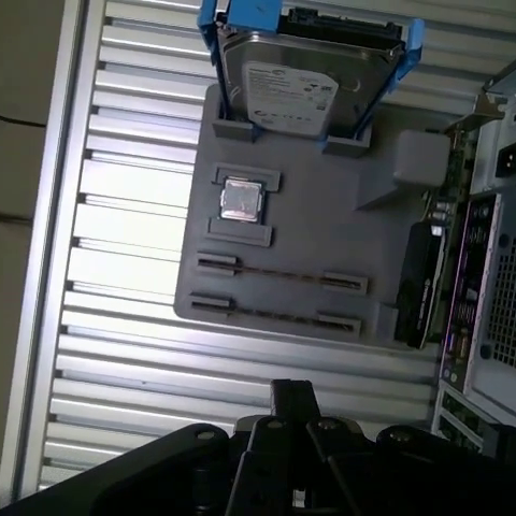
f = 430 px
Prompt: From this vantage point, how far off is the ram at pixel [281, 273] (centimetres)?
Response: 36.7 centimetres

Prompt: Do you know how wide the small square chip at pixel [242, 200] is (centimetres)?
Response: 3.5 centimetres

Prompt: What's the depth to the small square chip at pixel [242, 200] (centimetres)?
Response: 35.7 centimetres

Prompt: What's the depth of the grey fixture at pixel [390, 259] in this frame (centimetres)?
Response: 36.9 centimetres

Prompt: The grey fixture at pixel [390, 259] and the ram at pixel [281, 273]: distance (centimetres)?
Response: 9.6 centimetres

